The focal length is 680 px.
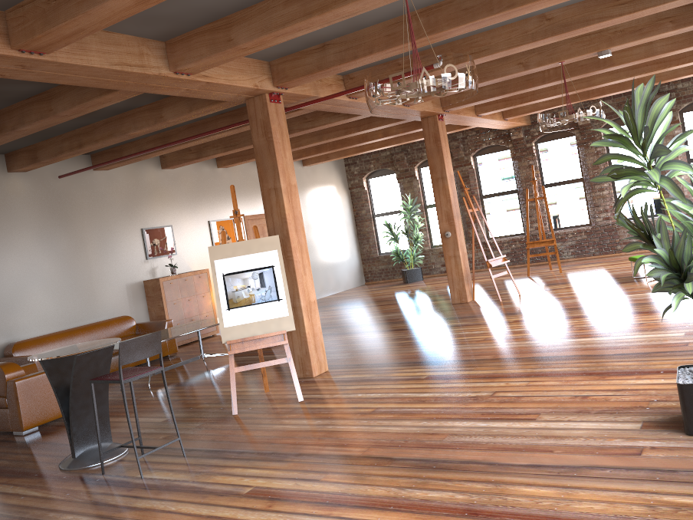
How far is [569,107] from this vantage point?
8076 millimetres

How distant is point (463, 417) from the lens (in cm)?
505

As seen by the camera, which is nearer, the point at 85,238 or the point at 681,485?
the point at 681,485

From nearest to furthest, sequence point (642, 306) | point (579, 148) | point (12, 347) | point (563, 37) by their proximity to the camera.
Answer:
point (563, 37) → point (642, 306) → point (12, 347) → point (579, 148)

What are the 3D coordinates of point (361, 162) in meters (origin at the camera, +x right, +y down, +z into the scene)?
(0.38, -2.50, 17.24)

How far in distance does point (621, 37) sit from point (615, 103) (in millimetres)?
6385

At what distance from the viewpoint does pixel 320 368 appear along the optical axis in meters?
7.43

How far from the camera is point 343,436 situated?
5.11 m

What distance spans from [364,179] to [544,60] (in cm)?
915

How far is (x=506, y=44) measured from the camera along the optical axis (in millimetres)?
7216

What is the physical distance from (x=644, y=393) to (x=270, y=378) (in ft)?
13.4

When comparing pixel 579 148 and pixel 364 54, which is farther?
pixel 579 148

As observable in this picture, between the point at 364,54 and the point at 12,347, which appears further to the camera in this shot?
the point at 12,347

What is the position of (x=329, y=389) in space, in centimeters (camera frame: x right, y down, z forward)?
(-17, 126, 668)

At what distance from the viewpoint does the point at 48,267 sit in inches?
401

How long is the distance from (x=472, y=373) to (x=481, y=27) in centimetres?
318

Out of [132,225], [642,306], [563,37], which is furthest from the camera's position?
[132,225]

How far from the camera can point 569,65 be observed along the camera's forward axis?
969cm

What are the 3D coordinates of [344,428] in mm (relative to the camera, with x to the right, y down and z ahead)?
(-14, 1294, 5297)

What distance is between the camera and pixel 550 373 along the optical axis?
587 cm

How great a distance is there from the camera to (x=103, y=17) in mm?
4333

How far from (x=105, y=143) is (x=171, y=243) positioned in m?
3.69

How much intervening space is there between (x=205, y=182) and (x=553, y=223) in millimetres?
7634
